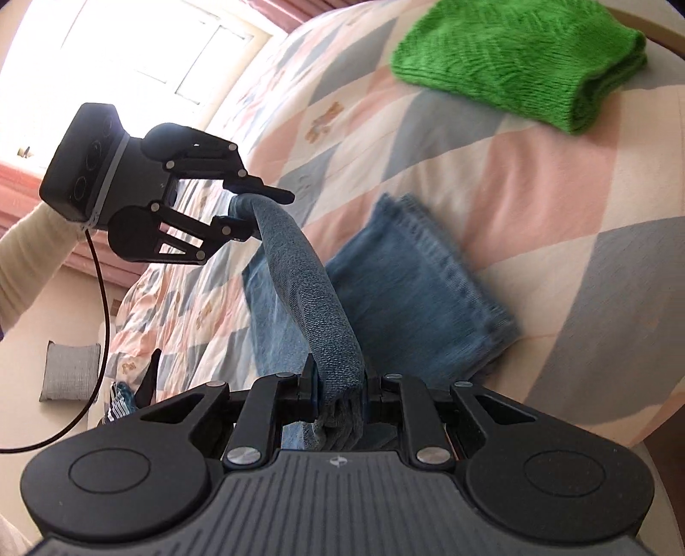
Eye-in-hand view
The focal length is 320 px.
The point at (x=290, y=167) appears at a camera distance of 51.0 cm.
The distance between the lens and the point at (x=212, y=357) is 58.4 cm.
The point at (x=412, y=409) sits 7.9 cm from the camera.
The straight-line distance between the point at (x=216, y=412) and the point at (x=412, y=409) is 5.3 cm.
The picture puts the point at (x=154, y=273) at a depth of 142.9 cm.
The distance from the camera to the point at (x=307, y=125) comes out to 49.8 cm.
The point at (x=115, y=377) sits 109.0 cm from the camera.
